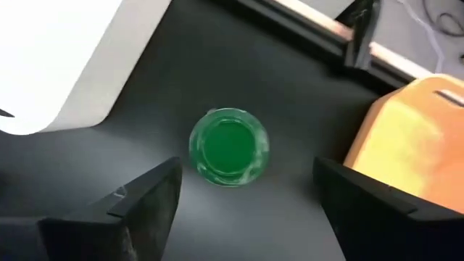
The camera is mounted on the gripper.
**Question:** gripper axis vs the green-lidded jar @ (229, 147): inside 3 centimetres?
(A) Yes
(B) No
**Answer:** (A) Yes

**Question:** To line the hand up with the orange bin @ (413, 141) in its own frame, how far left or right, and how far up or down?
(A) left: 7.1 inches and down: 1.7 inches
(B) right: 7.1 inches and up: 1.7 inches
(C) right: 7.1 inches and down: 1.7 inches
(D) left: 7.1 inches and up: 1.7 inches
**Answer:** (C) right: 7.1 inches and down: 1.7 inches

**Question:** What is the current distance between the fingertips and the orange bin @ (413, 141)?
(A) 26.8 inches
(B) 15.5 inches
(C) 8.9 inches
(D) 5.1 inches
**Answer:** (C) 8.9 inches

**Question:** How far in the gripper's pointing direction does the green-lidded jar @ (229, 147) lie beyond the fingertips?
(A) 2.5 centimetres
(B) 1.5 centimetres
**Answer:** (A) 2.5 centimetres

